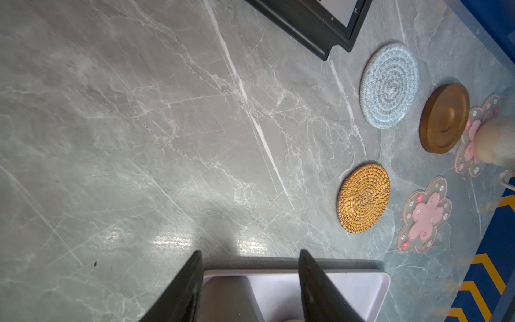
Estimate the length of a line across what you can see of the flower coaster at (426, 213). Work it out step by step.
Actual size ≈ 14.7 cm
Edges: (418, 252), (432, 180)
Size in pixels = sqrt((432 - 418)^2 + (252 - 180)^2) = 73 px
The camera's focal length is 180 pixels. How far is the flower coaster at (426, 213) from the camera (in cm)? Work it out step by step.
Distance = focal length * actual size / size in pixels = 180 * 14.7 / 73 = 36.2 cm
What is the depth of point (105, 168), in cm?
16.7
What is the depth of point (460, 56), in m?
0.295
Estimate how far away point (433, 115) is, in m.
0.288
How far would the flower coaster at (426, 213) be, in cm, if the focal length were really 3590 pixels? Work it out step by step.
Distance = focal length * actual size / size in pixels = 3590 * 14.7 / 73 = 722.9 cm
